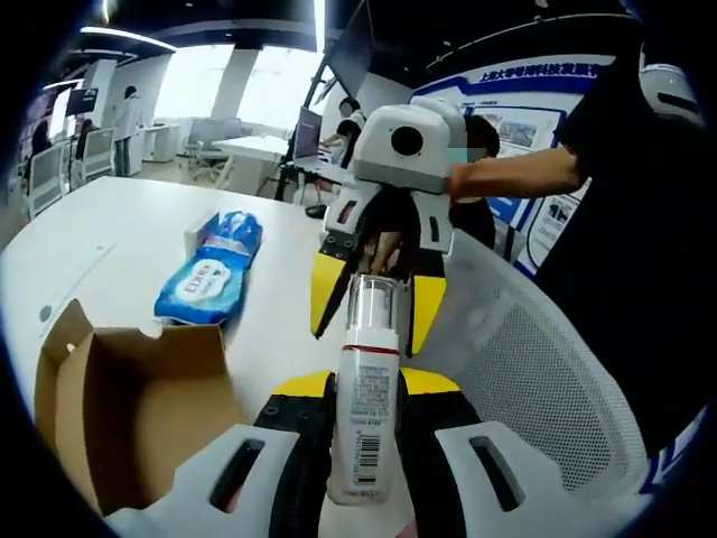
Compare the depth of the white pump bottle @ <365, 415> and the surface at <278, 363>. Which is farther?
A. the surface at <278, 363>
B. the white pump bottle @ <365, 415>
A
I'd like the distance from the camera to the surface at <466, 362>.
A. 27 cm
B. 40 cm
A
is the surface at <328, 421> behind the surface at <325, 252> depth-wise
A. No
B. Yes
A
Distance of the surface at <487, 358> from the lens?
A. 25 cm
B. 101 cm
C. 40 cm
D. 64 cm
A
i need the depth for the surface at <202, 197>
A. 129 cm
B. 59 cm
B
